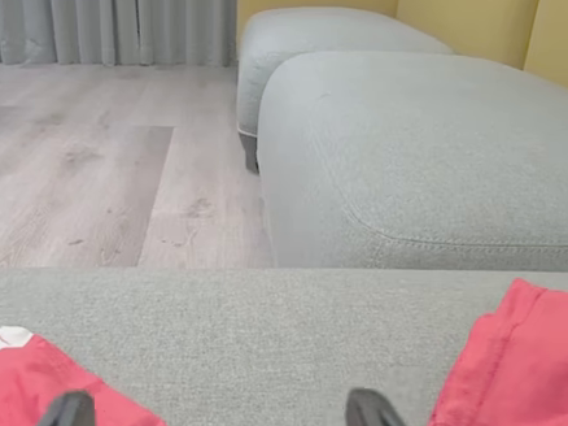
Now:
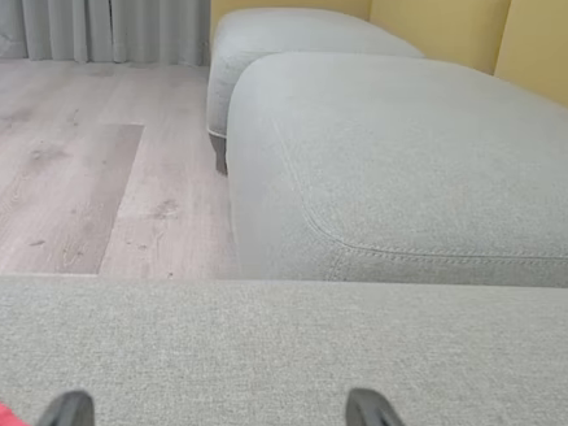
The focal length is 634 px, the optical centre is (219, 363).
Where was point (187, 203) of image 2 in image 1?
[219, 201]
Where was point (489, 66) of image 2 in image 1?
[518, 61]
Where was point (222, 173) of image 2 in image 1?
[253, 171]
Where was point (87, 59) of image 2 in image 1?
[115, 62]
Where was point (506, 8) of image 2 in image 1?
[535, 3]
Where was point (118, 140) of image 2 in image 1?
[149, 142]
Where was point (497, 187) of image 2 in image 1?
[531, 179]
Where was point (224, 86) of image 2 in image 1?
[255, 86]
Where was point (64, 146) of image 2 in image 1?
[96, 148]
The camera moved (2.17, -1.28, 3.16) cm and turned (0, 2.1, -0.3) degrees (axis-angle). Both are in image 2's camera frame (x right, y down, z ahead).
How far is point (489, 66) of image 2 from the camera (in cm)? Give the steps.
Same point in image 1: (518, 61)
Lens distortion: small
With the camera's turn undone = (518, 61) rotated by (0, -2.1, 0.3) degrees = (492, 67)
Disparity in x = 492 − 489 = 3 px, too small to triangulate
Estimated depth ≈ 153.0 cm
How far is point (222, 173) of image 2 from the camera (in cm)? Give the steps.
Same point in image 1: (253, 171)
Lens distortion: small
With the camera's turn undone = (253, 171) rotated by (0, -2.1, 0.3) degrees = (231, 171)
Disparity in x = 231 − 222 = 9 px, too small to triangulate
Estimated depth ≈ 182.0 cm
